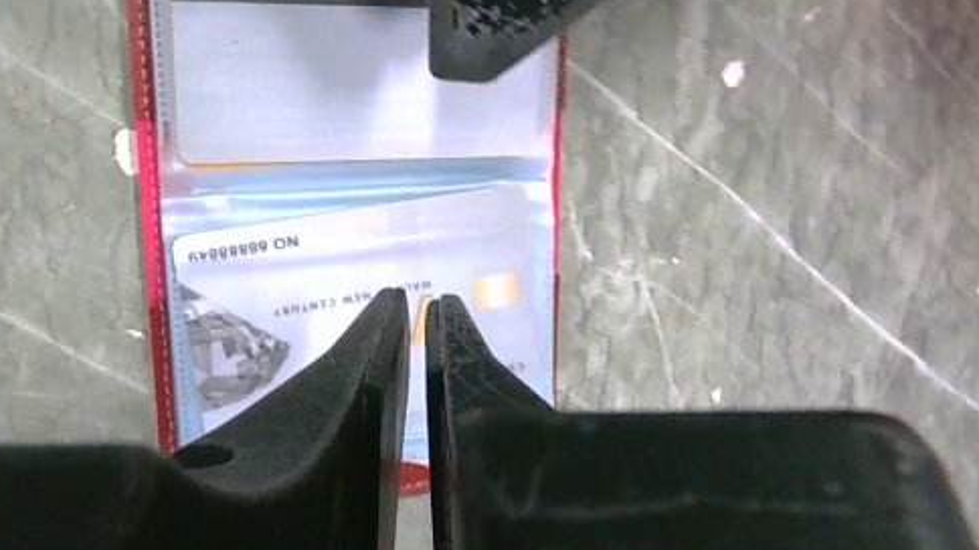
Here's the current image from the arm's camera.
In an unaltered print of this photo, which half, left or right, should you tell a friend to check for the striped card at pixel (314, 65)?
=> left
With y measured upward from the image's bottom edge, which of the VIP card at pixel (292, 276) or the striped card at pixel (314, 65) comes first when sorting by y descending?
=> the striped card
